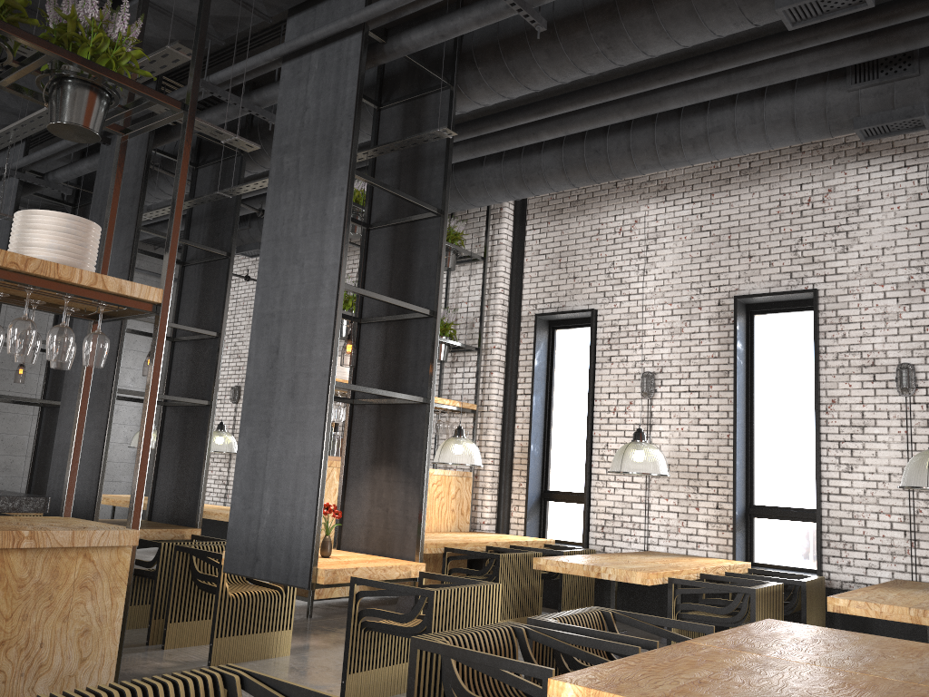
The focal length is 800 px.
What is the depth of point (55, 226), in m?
3.380
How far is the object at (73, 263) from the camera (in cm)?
337.5
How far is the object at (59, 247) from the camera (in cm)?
338.8
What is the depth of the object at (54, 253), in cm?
338.5
